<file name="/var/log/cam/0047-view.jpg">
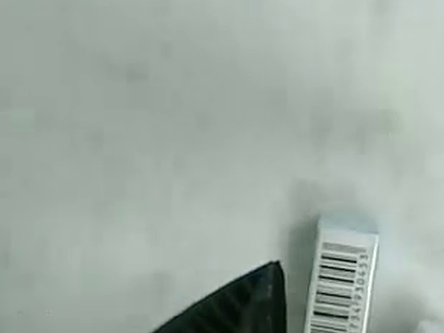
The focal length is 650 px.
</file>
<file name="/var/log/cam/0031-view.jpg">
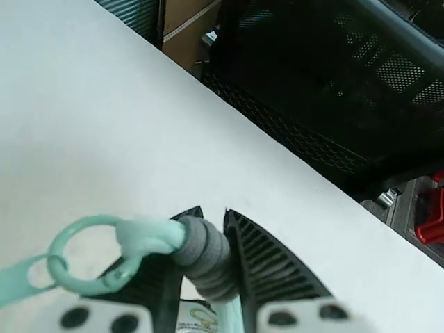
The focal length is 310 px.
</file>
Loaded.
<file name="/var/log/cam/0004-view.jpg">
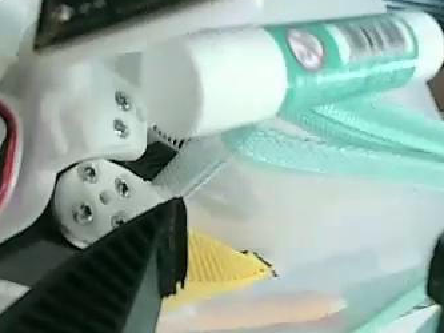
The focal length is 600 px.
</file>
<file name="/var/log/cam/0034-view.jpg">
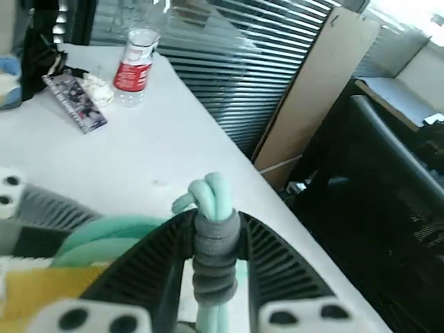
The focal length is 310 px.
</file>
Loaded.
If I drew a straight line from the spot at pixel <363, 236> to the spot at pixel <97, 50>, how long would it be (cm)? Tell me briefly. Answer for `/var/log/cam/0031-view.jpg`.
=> Close to 40.1 centimetres.
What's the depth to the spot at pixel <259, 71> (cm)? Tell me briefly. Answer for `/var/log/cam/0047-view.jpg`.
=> About 17.3 centimetres from the camera.
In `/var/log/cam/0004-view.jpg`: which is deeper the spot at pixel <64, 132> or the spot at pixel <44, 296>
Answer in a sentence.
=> I'd go with the spot at pixel <64, 132>.
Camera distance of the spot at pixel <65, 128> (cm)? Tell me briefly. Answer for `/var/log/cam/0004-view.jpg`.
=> Looks like 17.1 centimetres.
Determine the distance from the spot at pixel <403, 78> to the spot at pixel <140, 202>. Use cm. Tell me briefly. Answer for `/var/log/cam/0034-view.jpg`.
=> About 172.7 centimetres.
